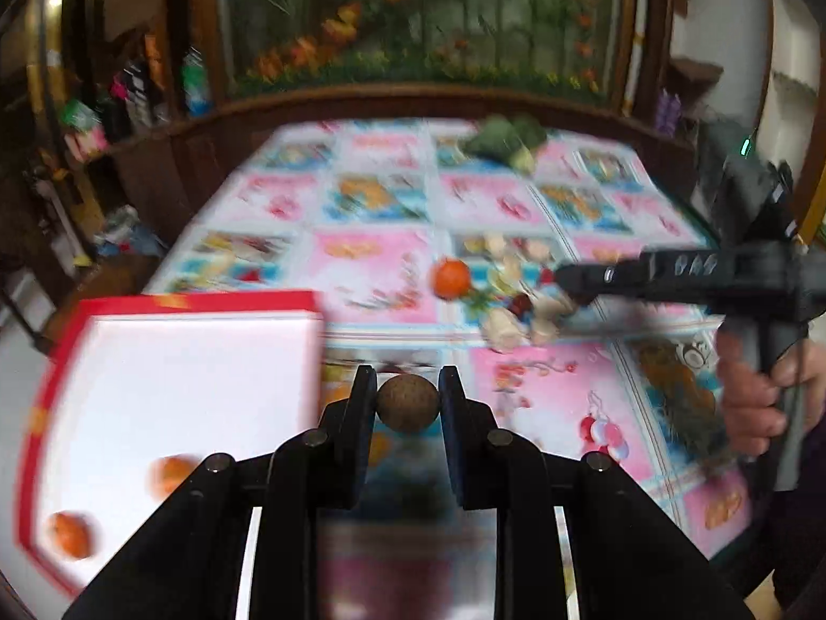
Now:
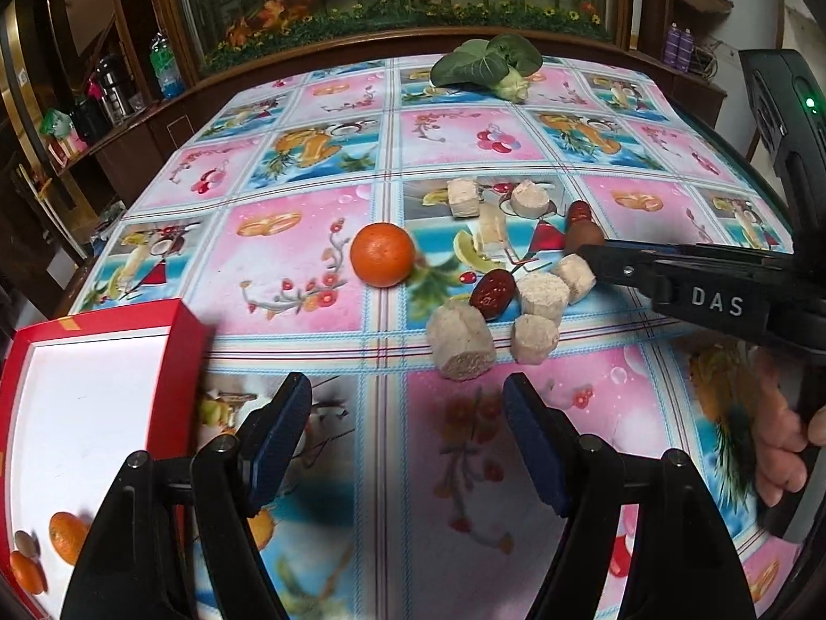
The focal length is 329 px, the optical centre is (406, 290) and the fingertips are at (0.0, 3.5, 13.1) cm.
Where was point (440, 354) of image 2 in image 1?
[493, 334]
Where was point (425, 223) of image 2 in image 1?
[469, 262]
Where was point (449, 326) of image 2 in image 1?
[499, 318]
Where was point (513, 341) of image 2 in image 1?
[531, 333]
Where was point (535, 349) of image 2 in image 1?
[546, 336]
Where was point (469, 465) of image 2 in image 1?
[510, 398]
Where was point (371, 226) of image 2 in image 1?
[443, 259]
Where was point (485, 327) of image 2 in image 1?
[517, 322]
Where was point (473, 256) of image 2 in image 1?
[501, 285]
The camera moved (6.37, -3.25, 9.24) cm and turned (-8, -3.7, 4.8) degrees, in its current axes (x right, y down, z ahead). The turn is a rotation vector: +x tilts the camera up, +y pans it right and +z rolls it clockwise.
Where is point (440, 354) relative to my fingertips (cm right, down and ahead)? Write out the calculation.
In image 1: (493, 334)
Lens distortion: small
Corrected for the turn = (493, 334) rotated by (8, 3.7, -4.8) degrees = (517, 280)
Disparity in x = 517 - 440 = 77 px
Pixels from centre = 517 - 406 = 111 px
Depth = (focal length * move right - pixels from centre * move ahead) / disparity = (329 * 6.37 - 111 * 9.24) / 77 = (2095.73 - 1025.64) / 77 = 1070.09 / 77 = 13.9 cm
Right of the camera = (x - centre x) * depth / focal length = (440 - 406) * 13.9 / 329 = 1.4 cm
Down from the camera = (y - centre y) * depth / focal length = (354 - 290) * 13.9 / 329 = 2.7 cm
Offset = (right, down, depth) - fingertips = (1.4, 2.7, 13.9) - (0.0, 3.5, 13.1) = (1.4, -0.8, 0.8) cm
Between the fingers? maybe
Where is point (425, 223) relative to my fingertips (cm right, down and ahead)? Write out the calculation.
In image 1: (469, 262)
Lens distortion: small
Corrected for the turn = (469, 262) rotated by (8, 3.7, -4.8) degrees = (488, 208)
Disparity in x = 488 - 425 = 63 px
Pixels from centre = 488 - 406 = 82 px
Depth = (focal length * move right - pixels from centre * move ahead) / disparity = (329 * 6.37 - 82 * 9.24) / 63 = (2095.73 - 757.68) / 63 = 1338.05 / 63 = 21.2 cm
Right of the camera = (x - centre x) * depth / focal length = (425 - 406) * 21.2 / 329 = 1.2 cm
Down from the camera = (y - centre y) * depth / focal length = (223 - 290) * 21.2 / 329 = -4.3 cm
Offset = (right, down, depth) - fingertips = (1.2, -4.3, 21.2) - (0.0, 3.5, 13.1) = (1.2, -7.8, 8.1) cm
Between the fingers? no
